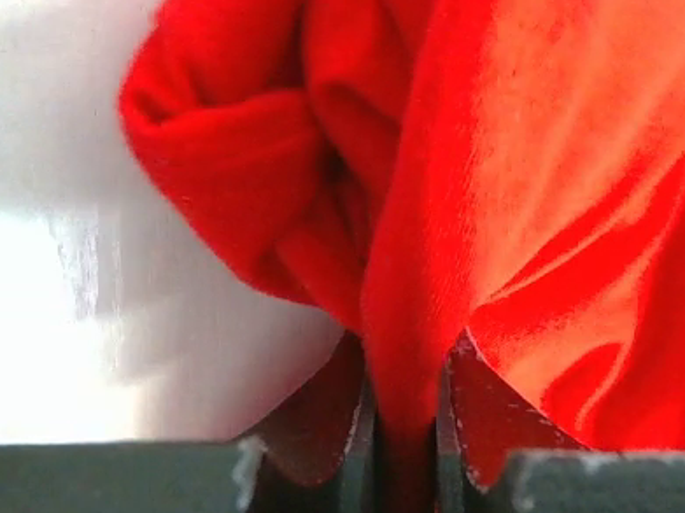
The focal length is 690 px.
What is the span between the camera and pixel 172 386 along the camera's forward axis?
0.153m

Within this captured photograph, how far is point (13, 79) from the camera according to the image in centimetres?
9.6

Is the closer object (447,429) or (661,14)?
(447,429)

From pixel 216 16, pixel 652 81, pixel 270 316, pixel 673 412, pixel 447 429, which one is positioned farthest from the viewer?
pixel 673 412

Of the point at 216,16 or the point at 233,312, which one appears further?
the point at 233,312

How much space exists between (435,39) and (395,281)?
0.120 ft

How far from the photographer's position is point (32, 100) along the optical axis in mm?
100

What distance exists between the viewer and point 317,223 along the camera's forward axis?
120 mm

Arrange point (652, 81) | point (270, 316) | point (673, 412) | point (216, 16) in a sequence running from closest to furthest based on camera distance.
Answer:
1. point (216, 16)
2. point (652, 81)
3. point (270, 316)
4. point (673, 412)

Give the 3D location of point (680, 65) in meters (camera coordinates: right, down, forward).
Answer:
(0.068, -0.039, 0.131)

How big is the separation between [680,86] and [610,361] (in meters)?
0.071

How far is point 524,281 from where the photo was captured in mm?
140

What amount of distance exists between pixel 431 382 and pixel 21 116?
69 mm

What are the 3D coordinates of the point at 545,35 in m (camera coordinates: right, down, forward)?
(0.033, -0.036, 0.108)

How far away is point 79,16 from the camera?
3.78 inches

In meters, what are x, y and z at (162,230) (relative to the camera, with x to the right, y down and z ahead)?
(-0.032, -0.005, 0.126)

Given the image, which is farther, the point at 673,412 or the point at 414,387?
the point at 673,412

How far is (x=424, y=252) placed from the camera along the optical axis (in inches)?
4.11

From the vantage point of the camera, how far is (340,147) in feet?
0.368

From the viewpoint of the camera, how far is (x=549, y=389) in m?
0.162

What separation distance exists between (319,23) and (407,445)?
67 mm

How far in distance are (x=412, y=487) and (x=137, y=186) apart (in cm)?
6.5

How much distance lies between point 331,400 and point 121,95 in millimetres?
55
